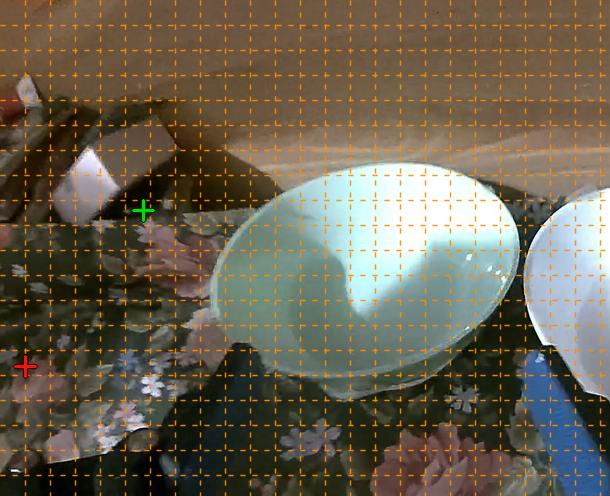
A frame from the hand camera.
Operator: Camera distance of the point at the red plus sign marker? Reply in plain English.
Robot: The photo places the point at the red plus sign marker at a depth of 28.7 cm.
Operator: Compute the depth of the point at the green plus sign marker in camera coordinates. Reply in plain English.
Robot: By my estimate, the point at the green plus sign marker is 27.2 cm from the camera.
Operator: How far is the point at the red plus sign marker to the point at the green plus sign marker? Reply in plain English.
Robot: A straight line from the point at the red plus sign marker to the point at the green plus sign marker would be 16.4 cm long.
